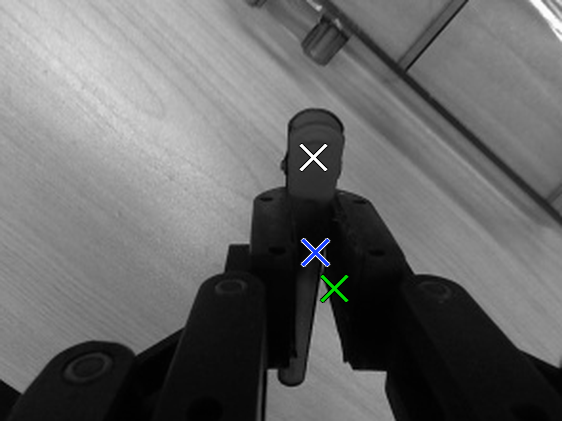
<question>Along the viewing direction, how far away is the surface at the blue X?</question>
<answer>The camera is 3.7 inches from the surface at the blue X.</answer>
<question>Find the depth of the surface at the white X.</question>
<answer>3.4 inches, roughly.</answer>
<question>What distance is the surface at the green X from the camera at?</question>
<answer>About 3.5 inches.</answer>
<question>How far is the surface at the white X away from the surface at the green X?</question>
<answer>Approximately 1.1 inches.</answer>
